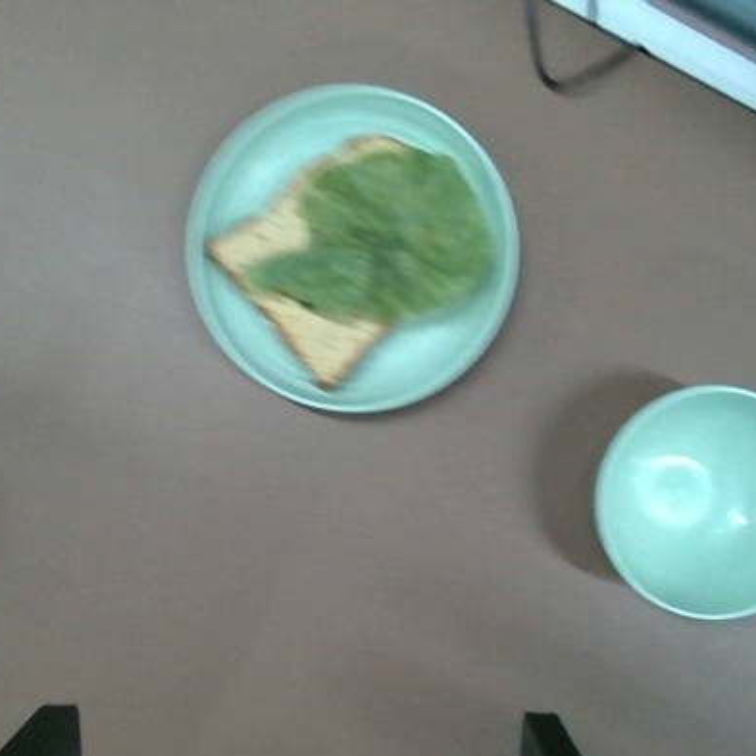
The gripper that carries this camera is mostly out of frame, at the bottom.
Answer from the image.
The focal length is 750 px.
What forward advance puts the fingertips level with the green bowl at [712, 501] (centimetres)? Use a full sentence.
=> To be level with the green bowl at [712, 501], the gripper must still advance 30.5 centimetres.
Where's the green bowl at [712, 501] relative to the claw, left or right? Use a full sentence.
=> In this image, the green bowl at [712, 501] sits on the gripper's right.
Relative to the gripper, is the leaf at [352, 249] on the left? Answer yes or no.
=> no
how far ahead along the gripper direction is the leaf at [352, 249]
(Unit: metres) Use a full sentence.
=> The forward offset of the leaf at [352, 249] from the gripper's fingertips along the gripper's pointing direction is 0.293 metres.
